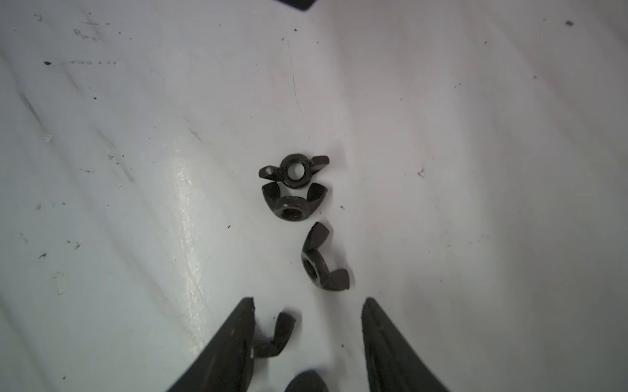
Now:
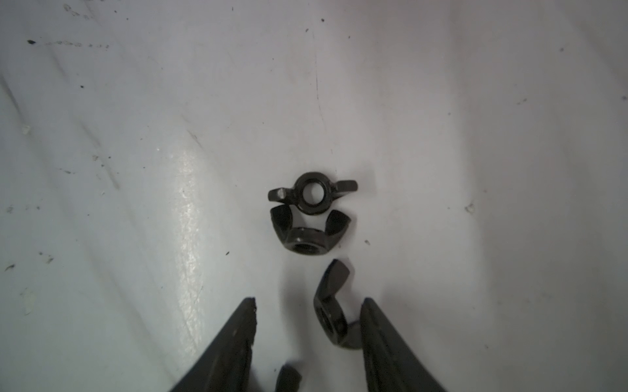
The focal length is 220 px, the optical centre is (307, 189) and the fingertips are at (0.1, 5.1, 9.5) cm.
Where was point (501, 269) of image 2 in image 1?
[449, 219]
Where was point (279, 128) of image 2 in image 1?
[264, 120]
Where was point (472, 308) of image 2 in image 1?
[428, 251]
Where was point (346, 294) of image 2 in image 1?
[326, 247]
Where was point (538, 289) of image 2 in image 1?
[479, 233]
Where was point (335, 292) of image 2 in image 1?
[317, 246]
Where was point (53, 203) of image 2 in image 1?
[76, 198]
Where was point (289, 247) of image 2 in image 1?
[278, 213]
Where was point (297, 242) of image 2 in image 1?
[284, 208]
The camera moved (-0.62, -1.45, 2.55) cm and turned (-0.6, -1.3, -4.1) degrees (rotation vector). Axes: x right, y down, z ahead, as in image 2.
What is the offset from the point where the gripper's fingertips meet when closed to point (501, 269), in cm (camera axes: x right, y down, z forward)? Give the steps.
Same point in image 1: (449, 219)
Lens distortion: small
Corrected for the turn = (449, 219) rotated by (0.6, 1.3, 4.1) degrees = (453, 227)
Disparity in x = 453 - 501 = -48 px
Pixels from centre = 453 - 307 = 146 px
Depth = (focal length * move right - pixels from centre * move ahead) / disparity = (220 * (-0.62) - 146 * 2.55) / (-48) = (-136.4 - 372.3) / (-48) = -508.7 / (-48) = 10.6 cm
Right of the camera: about 9.4 cm
Down from the camera: about 3.6 cm
From the fingertips = (right, down, depth) - fingertips = (9.4, 3.6, 10.6) - (0.1, 5.1, 9.5) = (9.3, -1.5, 1.1) cm
Between the fingers? no
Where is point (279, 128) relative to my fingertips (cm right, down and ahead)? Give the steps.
Same point in image 1: (264, 120)
Lens distortion: small, but non-square pixels can throw off triangulation
Estimated depth: about 12.0 cm
Right of the camera: about -1.5 cm
Down from the camera: about -3.1 cm
From the fingertips = (right, down, depth) - fingertips = (-1.5, -3.1, 12.0) - (0.1, 5.1, 9.5) = (-1.6, -8.2, 2.5) cm
Between the fingers? no
